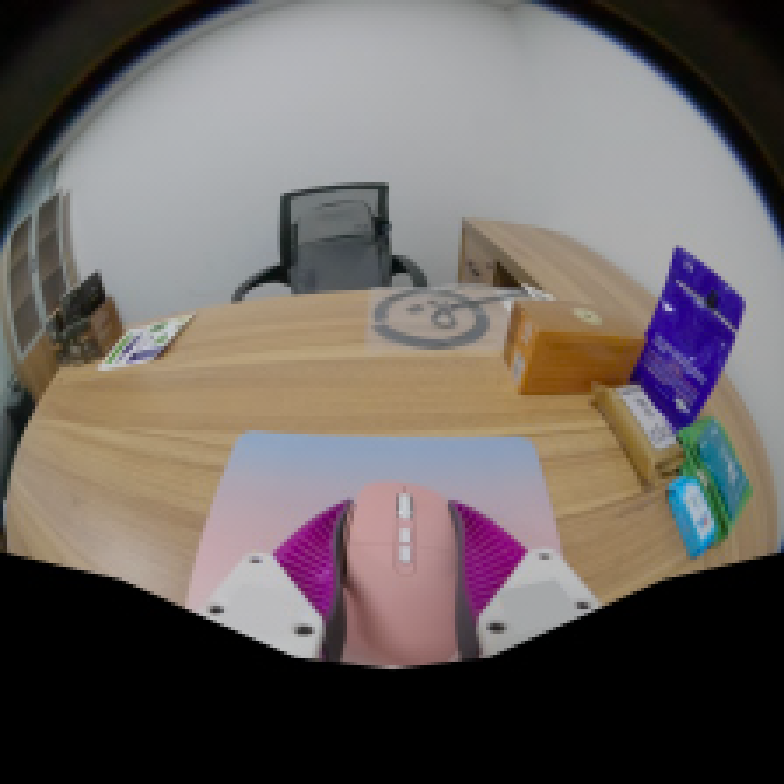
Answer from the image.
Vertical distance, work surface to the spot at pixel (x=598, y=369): 3.4 cm
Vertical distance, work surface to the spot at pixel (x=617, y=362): 4.2 cm
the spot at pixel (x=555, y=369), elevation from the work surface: 3.3 cm
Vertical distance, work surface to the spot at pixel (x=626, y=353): 5.5 cm
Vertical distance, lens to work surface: 20.0 cm
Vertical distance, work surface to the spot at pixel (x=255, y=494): 0.0 cm
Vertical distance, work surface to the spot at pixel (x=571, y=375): 2.7 cm
